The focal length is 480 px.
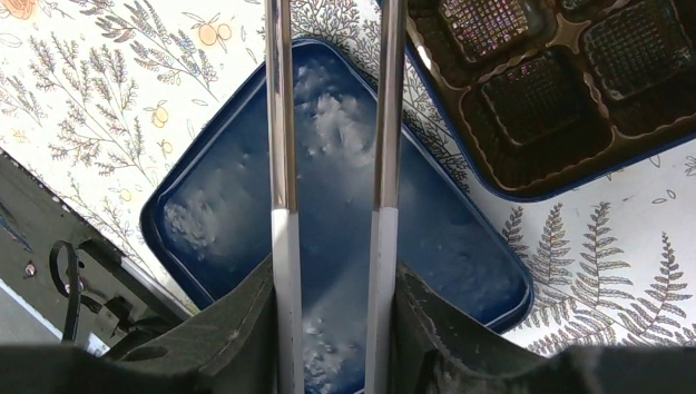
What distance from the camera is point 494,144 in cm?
20.7

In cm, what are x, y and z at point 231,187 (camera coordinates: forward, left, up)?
(28.8, 7.0, 0.6)

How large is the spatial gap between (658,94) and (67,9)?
314 millimetres

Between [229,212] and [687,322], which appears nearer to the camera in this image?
[687,322]

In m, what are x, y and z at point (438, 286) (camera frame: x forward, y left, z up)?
(0.263, -0.049, -0.049)

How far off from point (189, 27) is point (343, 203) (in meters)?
0.128

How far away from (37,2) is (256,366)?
31.2 cm

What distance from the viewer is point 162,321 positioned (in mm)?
336

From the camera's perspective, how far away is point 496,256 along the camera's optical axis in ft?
0.812

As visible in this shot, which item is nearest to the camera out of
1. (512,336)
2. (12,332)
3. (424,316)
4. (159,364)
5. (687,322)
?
(159,364)

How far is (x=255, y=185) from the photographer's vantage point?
0.281 meters

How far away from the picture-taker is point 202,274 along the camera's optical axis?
1.051 ft

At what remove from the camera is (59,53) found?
11.77 inches

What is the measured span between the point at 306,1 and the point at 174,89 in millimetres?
98

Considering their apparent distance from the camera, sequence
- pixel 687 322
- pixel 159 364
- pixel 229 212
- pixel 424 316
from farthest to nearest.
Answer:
pixel 229 212
pixel 687 322
pixel 424 316
pixel 159 364

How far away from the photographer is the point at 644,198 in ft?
0.711

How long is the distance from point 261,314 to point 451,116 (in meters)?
0.112

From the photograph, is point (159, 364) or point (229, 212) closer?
point (159, 364)

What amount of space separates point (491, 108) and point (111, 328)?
0.315 m

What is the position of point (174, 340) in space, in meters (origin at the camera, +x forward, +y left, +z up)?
(0.080, 0.029, -0.024)

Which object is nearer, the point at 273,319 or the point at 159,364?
the point at 159,364

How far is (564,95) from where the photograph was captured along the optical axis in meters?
0.208

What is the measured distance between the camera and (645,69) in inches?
7.75
